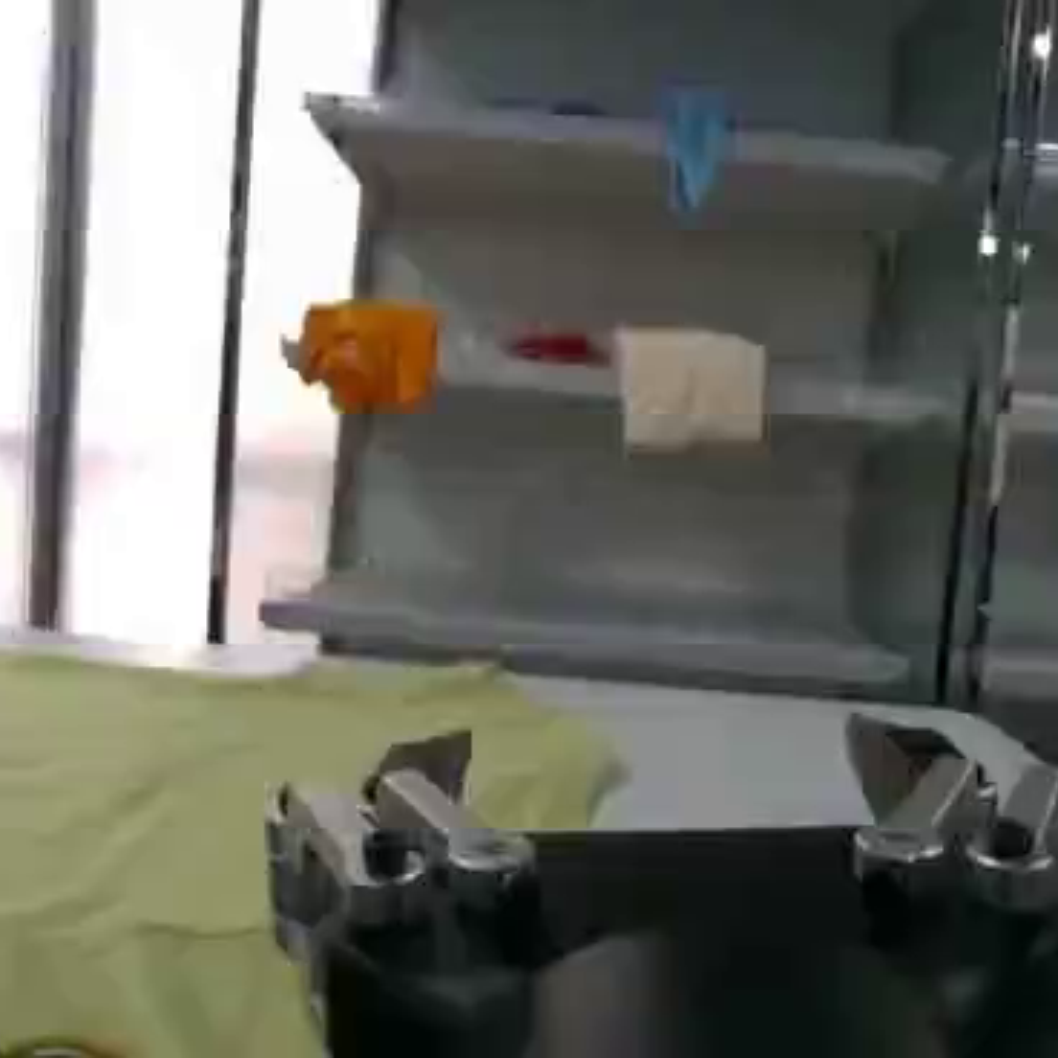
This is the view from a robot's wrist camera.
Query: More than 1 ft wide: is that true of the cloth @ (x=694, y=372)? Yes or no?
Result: no
